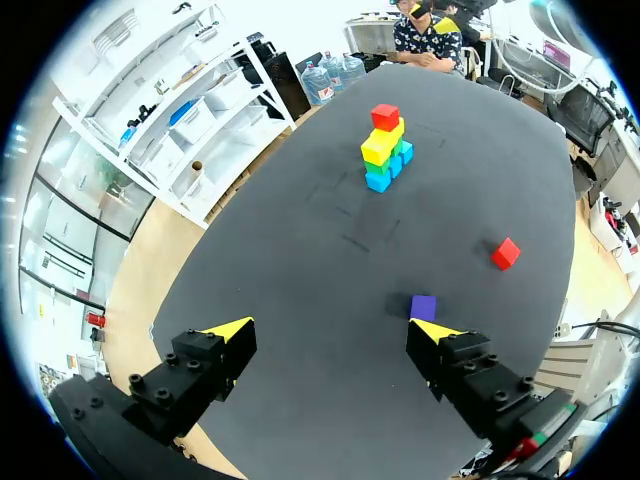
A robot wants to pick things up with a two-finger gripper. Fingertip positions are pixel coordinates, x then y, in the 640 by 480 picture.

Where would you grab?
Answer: [[363, 126], [406, 132]]

